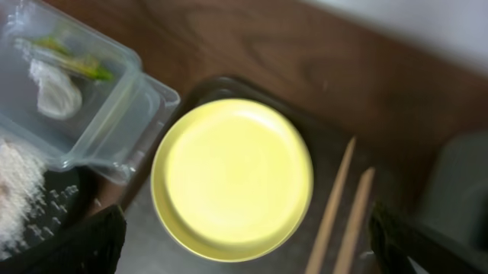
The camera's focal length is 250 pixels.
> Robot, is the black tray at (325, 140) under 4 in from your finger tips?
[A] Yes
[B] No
[B]
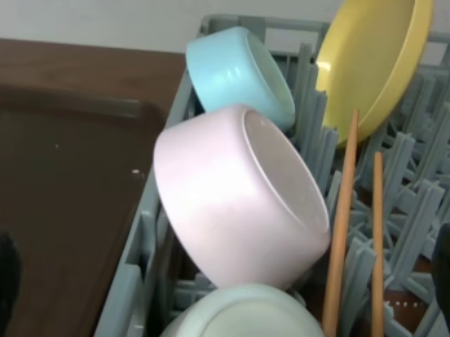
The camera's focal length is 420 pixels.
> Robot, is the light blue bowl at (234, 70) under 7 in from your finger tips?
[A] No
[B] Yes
[A]
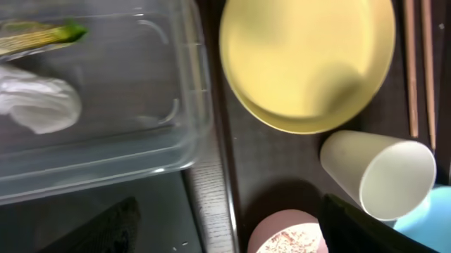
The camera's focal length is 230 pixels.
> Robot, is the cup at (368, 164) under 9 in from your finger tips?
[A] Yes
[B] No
[A]
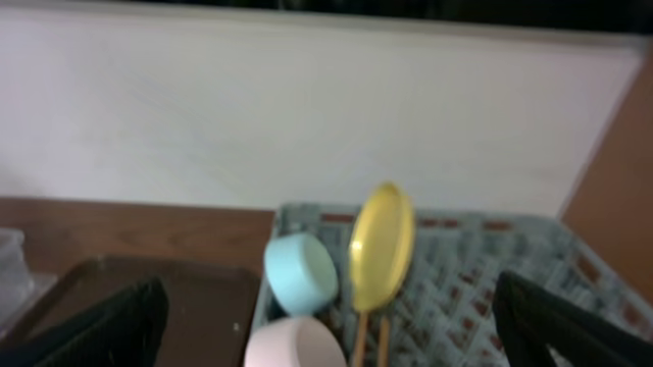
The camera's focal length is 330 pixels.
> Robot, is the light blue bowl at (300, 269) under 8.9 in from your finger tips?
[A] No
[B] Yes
[A]
